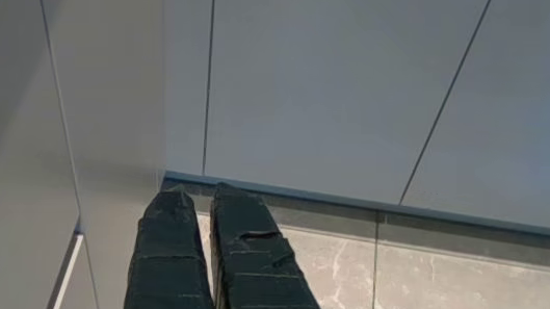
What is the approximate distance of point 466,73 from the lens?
92.4 centimetres

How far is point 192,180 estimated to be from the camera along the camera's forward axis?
1.167m

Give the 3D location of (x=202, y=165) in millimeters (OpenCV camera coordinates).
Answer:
(-121, 18, 1089)

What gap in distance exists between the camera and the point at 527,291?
45.36 inches

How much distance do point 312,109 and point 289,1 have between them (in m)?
0.177

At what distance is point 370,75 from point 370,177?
0.197m

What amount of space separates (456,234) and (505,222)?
0.103 m

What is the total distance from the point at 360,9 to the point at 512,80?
8.54 inches

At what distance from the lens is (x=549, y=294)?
1152 mm

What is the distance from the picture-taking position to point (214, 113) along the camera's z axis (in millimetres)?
1005

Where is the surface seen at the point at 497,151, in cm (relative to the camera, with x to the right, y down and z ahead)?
(29.7, 0.0, 101.4)

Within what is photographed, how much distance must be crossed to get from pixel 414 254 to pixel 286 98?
377 millimetres

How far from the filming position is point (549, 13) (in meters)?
0.853

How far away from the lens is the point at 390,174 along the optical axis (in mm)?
1068

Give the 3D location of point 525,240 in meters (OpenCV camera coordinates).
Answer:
(0.407, 0.149, 1.216)

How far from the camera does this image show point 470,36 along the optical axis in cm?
88.2

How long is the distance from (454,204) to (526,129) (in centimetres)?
17.3

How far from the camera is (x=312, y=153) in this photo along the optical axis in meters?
1.047
